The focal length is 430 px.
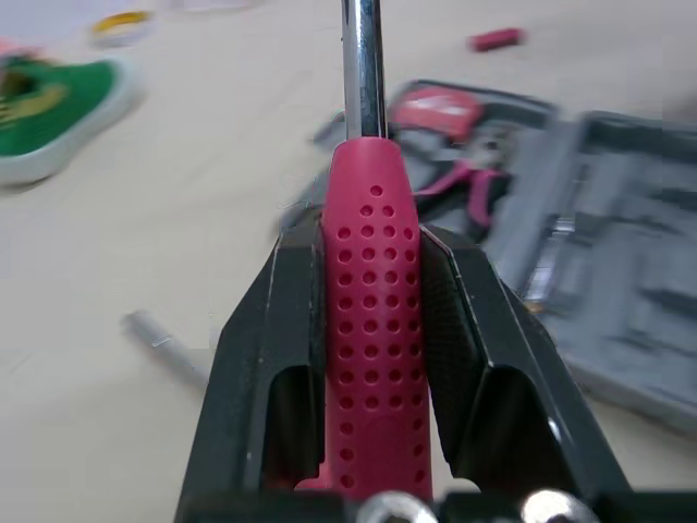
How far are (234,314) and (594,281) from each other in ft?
0.747

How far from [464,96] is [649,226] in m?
0.152

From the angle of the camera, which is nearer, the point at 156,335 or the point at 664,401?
the point at 664,401

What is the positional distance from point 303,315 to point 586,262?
236 millimetres

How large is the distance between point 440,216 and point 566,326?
0.098m

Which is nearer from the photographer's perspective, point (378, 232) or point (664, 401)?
point (378, 232)

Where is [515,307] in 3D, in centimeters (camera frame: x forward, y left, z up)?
(6.4, -2.5, -0.7)

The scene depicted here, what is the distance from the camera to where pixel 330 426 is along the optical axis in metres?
0.079

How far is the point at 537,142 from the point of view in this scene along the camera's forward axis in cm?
29.4

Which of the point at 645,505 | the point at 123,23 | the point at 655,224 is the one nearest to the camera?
the point at 645,505

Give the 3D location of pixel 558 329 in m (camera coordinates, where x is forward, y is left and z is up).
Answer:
(0.213, -0.107, -0.035)

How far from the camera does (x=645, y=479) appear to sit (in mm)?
166

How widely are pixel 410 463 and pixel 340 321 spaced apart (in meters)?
0.029

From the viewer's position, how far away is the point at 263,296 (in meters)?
0.065

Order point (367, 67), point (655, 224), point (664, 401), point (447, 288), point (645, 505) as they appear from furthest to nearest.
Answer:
point (655, 224)
point (664, 401)
point (367, 67)
point (447, 288)
point (645, 505)

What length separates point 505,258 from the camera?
0.247 metres

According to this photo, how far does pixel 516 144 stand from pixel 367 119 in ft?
0.766

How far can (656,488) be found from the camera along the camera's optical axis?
0.163 meters

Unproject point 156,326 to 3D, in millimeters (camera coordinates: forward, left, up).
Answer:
(276, 126, -43)

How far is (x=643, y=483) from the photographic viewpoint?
0.542ft

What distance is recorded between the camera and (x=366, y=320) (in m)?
0.079

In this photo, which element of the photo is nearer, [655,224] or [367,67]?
[367,67]

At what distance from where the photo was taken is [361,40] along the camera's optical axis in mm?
95
